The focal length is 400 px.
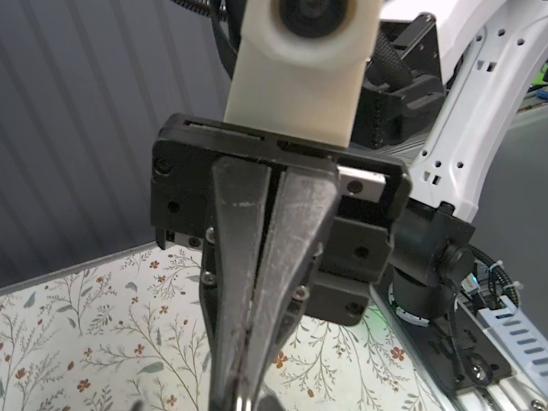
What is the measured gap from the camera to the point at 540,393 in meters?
0.434

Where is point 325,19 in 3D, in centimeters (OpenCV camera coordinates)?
(1.3, -4.9, 11.6)

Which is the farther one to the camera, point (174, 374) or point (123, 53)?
point (123, 53)

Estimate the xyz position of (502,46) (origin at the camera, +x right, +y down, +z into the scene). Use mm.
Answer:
(198, -134, 394)

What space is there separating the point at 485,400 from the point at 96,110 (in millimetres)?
582

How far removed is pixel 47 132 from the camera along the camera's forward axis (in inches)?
22.11

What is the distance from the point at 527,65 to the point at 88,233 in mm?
648

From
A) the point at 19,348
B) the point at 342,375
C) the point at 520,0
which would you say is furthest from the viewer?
the point at 19,348

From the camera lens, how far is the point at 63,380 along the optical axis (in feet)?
1.590

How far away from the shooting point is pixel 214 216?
13.4 centimetres

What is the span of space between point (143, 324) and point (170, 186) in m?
0.439

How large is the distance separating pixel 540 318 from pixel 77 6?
65.4cm

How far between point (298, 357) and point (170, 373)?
15.7cm

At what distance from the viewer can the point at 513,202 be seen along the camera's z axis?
0.631 metres

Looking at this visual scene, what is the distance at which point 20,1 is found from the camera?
462 millimetres

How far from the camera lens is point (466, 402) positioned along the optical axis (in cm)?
43.4

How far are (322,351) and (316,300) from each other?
0.329 meters

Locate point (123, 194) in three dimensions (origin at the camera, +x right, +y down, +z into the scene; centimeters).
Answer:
(-26.5, -1.9, 65.6)

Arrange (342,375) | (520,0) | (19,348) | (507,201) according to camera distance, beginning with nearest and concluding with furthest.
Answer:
(520,0)
(342,375)
(19,348)
(507,201)

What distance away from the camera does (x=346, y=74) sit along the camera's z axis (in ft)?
0.468

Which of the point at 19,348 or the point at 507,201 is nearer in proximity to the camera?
the point at 19,348

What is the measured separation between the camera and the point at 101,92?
556 millimetres

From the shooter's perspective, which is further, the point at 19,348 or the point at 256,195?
the point at 19,348
